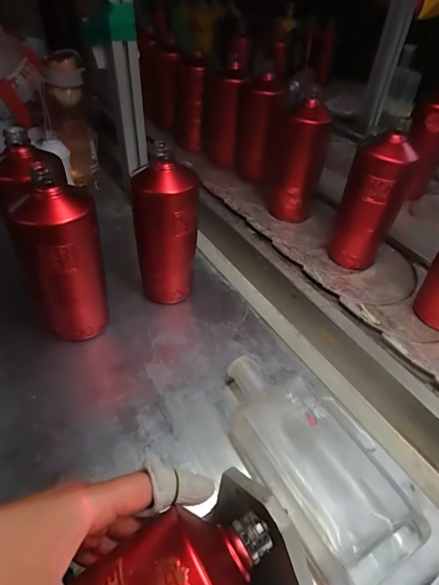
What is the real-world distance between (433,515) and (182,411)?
0.27 meters

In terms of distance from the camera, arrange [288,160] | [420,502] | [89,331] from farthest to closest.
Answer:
[288,160] → [89,331] → [420,502]

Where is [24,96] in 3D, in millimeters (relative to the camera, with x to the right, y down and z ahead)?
(-411, -414, 768)

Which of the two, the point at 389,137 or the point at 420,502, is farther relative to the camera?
the point at 389,137

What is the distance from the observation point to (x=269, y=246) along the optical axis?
1.969ft

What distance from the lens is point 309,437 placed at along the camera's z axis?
0.35 meters

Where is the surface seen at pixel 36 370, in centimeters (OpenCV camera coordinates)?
(-21.4, 9.1, 42.4)

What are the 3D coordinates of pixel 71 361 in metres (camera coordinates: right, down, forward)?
(-0.178, 0.083, 0.438)

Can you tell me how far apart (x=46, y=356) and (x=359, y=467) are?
1.198 feet

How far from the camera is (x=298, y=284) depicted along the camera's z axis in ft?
1.74

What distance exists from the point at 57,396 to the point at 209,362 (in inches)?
7.05

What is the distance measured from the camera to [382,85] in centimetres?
99.3

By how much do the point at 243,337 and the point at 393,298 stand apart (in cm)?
23.4

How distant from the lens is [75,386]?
0.41 meters

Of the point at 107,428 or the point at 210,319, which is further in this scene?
the point at 210,319

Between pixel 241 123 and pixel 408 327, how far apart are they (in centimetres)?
57.3

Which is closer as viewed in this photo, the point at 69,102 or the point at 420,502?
the point at 420,502

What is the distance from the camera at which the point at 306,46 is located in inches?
65.61

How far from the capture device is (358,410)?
1.501 feet

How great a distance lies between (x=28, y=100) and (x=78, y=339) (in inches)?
24.77

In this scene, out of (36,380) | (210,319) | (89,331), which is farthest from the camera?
(210,319)

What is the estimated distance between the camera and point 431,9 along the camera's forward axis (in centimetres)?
90.2

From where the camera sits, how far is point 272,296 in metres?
0.59
